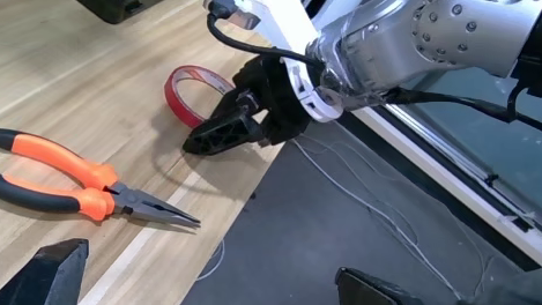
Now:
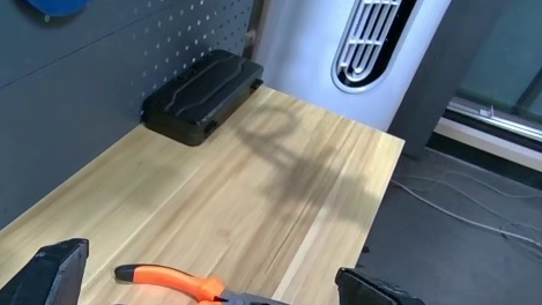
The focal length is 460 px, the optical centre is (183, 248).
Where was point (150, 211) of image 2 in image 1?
[46, 80]
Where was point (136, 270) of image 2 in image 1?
[18, 138]
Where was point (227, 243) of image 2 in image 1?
[127, 136]
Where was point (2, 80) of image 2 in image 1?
out of view
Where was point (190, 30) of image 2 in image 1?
out of view
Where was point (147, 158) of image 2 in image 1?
[52, 19]
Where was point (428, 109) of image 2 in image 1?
hidden
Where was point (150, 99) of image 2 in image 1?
out of view
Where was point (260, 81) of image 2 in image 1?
out of view
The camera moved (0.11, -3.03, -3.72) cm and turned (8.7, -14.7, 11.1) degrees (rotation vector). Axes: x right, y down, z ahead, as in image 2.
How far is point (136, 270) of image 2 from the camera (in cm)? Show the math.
In image 1: (18, 138)
Lens distortion: small
Corrected for the turn = (18, 138) rotated by (-8.7, 14.7, -11.1) degrees = (134, 234)
Parallax in y = 234 − 270 = -36 px
Pixels from centre = 234 − 248 = -14 px
Depth = (focal length × move down − pixels from centre × move ahead) ÷ parallax = (460 × (-3.03) − (-14) × (-3.72)) ÷ (-36) = (-1393.8 − 52.08) ÷ (-36) = -1445.88 ÷ (-36) = 40.2 cm
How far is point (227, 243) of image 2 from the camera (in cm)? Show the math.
In image 1: (127, 136)
Lens distortion: small
Corrected for the turn = (127, 136) rotated by (-8.7, 14.7, -11.1) degrees = (232, 209)
Parallax in y = 209 − 243 = -34 px
Pixels from centre = 209 − 248 = -39 px
Depth = (focal length × move down − pixels from centre × move ahead) ÷ parallax = (460 × (-3.03) − (-39) × (-3.72)) ÷ (-34) = (-1393.8 − 145.08) ÷ (-34) = -1538.88 ÷ (-34) = 45.3 cm
